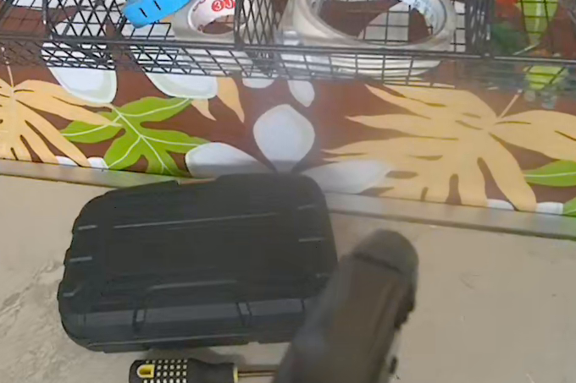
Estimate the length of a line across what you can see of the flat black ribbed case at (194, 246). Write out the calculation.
True size ≈ 14.1 cm
Edge pixels: (189, 183), (202, 347)
Size in the image = √((202 − 189)² + (347 − 183)²) = 165 px
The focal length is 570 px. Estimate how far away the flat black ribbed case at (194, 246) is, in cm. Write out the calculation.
Distance = focal length × true size ÷ size in the image = 570 × 14.1 ÷ 165 = 48.7 cm
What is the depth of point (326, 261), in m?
0.487
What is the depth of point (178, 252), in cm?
51.2
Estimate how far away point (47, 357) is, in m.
0.542
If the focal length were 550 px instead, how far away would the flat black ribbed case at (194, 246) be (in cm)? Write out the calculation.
Distance = focal length × true size ÷ size in the image = 550 × 14.1 ÷ 165 = 47.0 cm
